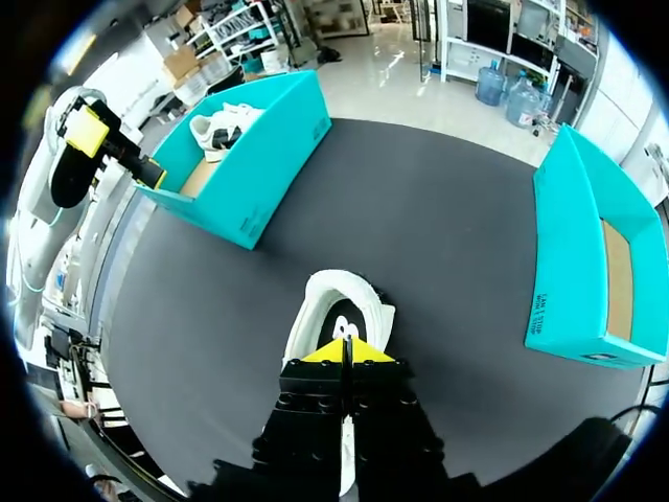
The range from the camera to the surface at 247,312 is 29 cm.
The surface at 439,328 sits 23 cm from the camera.
The depth of the surface at 264,137 is 25 cm.
